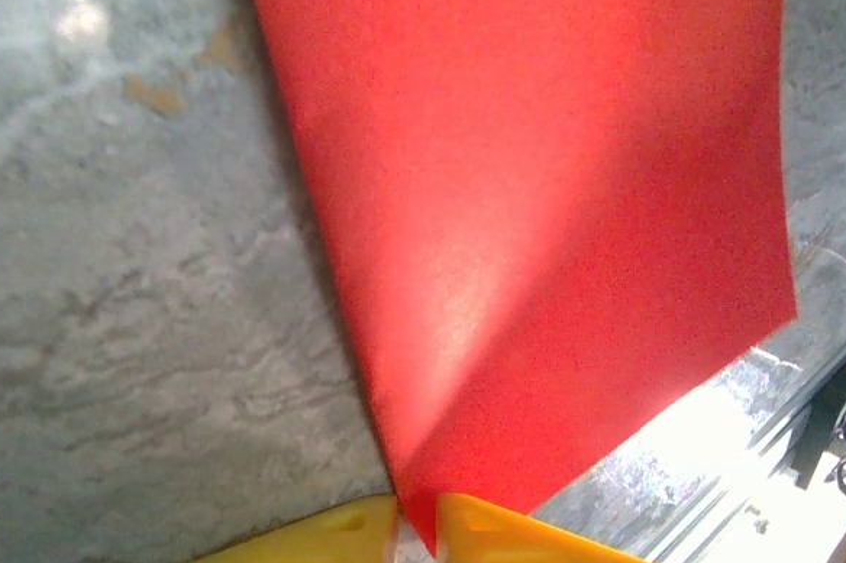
the thin red paper sheet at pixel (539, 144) distance from lens	7.6 centimetres
vertical aim offset for the thin red paper sheet, gripper frame	Up by 5.9 centimetres
the thin red paper sheet sideways correction	Right by 1.7 centimetres
